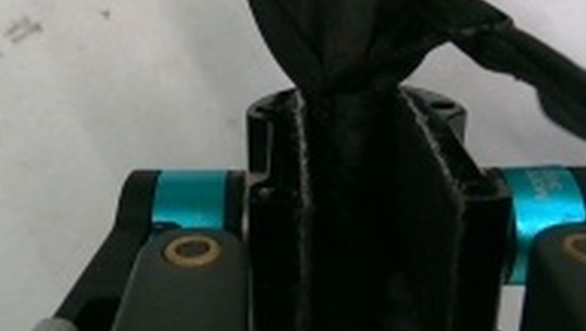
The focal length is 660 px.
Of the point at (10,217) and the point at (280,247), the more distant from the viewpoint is the point at (10,217).
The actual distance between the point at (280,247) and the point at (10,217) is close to 94 mm.
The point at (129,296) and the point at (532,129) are 107 mm apart.
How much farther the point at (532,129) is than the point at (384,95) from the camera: 45 mm.
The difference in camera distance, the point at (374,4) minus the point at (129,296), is 31 mm.
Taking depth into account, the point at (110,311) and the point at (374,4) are 55 mm apart.
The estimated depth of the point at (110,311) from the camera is 74 mm.
